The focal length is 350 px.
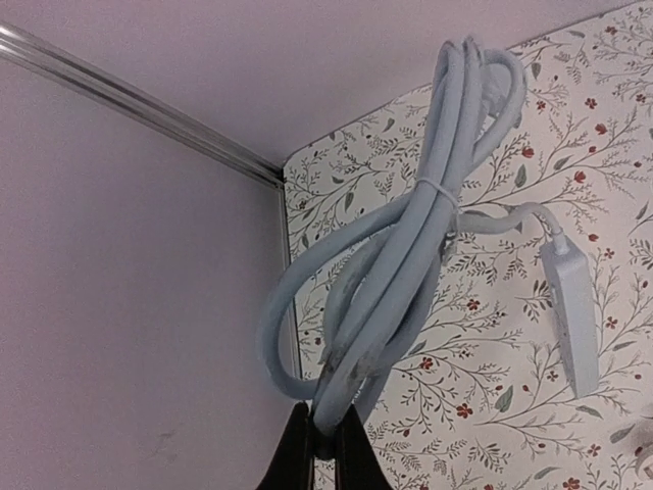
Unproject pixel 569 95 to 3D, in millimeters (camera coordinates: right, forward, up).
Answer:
(323, 351, 189)

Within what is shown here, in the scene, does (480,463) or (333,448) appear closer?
(333,448)

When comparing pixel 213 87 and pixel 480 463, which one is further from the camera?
pixel 213 87

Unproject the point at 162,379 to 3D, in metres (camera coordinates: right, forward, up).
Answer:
(-0.193, 0.366, -0.167)

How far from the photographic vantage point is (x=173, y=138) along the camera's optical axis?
49.6cm

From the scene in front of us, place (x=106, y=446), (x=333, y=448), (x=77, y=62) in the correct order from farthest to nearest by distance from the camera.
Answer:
(x=77, y=62)
(x=106, y=446)
(x=333, y=448)

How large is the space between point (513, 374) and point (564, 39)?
1.517ft

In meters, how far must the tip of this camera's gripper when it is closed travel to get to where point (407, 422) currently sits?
0.357

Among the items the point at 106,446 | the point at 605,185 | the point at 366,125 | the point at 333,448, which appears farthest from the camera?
the point at 366,125

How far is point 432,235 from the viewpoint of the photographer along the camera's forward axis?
3.45 inches

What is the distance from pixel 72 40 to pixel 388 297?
49.7cm

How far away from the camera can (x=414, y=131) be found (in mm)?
484

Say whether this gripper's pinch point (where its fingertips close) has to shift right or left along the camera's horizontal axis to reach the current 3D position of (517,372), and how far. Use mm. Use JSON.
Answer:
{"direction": "right", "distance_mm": 215}

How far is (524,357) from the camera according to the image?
0.327m

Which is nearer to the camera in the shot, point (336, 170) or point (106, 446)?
point (106, 446)

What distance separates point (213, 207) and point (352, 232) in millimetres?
452

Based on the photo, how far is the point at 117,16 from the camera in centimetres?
31.4

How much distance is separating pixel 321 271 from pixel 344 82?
0.934 feet

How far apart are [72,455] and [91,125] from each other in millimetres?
401

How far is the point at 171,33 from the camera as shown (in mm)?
358

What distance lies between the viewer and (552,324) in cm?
31.8

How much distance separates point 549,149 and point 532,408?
307 millimetres

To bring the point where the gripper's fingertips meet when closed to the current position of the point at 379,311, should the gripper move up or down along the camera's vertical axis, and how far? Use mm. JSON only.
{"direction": "up", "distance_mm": 35}

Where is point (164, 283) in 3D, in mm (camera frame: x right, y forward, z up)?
(-204, 415, -56)

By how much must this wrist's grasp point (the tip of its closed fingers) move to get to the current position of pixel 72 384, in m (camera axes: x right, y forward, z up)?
(-0.258, 0.182, -0.096)

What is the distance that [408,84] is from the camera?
49.2cm

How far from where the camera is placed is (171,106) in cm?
47.4
